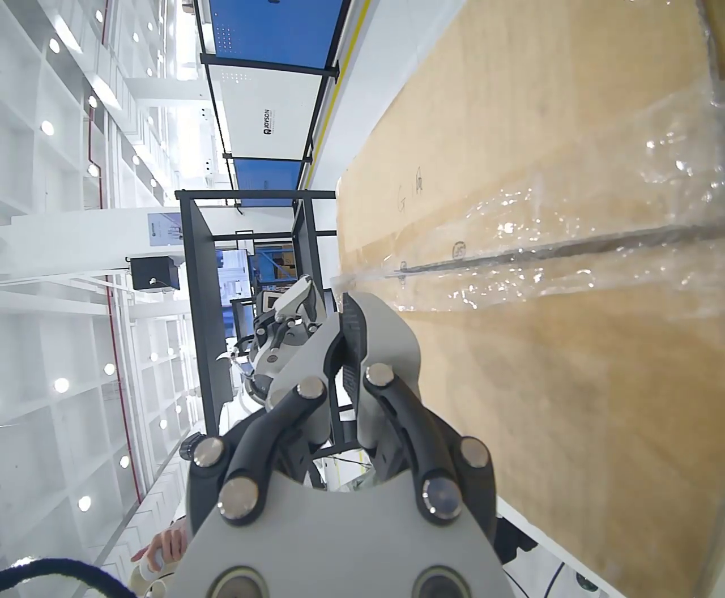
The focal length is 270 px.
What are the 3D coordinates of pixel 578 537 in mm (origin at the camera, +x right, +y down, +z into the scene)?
(85, 89, 94)

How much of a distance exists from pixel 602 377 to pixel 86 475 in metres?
4.734

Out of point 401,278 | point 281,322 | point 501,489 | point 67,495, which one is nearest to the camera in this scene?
point 501,489

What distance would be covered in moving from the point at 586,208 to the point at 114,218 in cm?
347.2

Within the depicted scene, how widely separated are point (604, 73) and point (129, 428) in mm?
5178

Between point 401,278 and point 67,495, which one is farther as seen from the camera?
point 67,495

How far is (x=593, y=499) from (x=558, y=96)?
0.142 meters

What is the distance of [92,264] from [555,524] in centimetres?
347.5

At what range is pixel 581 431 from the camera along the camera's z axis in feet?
0.304

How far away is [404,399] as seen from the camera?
78 mm

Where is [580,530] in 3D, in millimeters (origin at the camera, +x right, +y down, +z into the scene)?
(86, 86, 93)

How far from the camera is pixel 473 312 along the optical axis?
0.139m

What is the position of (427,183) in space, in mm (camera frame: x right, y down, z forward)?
(46, -71, 165)

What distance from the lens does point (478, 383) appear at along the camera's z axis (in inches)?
5.56

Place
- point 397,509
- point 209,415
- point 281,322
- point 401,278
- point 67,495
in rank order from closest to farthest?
point 397,509
point 401,278
point 281,322
point 209,415
point 67,495

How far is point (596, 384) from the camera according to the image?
0.287 ft

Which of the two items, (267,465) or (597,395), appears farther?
(597,395)

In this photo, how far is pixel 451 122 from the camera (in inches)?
5.49

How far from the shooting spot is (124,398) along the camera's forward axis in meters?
3.720

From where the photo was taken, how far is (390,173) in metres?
0.214

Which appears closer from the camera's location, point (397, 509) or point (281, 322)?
point (397, 509)

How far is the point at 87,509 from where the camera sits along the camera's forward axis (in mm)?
2884

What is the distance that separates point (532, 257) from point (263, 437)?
0.112m
